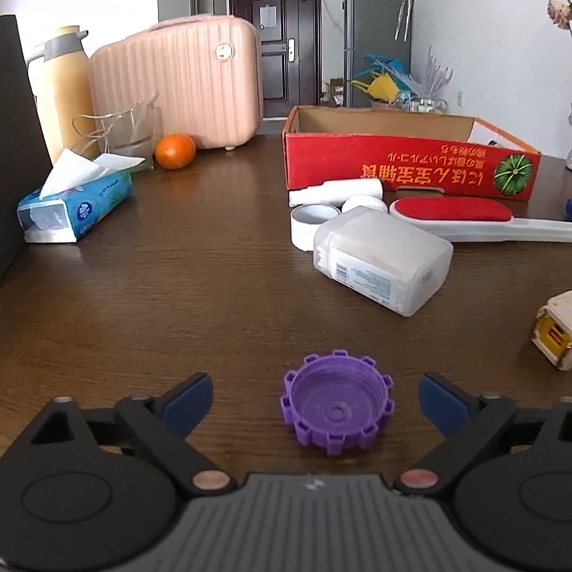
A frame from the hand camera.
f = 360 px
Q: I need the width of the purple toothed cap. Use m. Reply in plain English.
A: Close to 0.051 m.
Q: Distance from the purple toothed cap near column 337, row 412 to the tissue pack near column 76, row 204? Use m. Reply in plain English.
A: About 0.343 m, straight-line.
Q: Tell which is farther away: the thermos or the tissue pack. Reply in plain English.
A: The thermos sits farther back.
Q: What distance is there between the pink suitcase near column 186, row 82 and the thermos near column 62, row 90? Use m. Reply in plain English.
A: roughly 0.264 m
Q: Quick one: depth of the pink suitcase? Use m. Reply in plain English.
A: It's roughly 0.474 m from the lens.
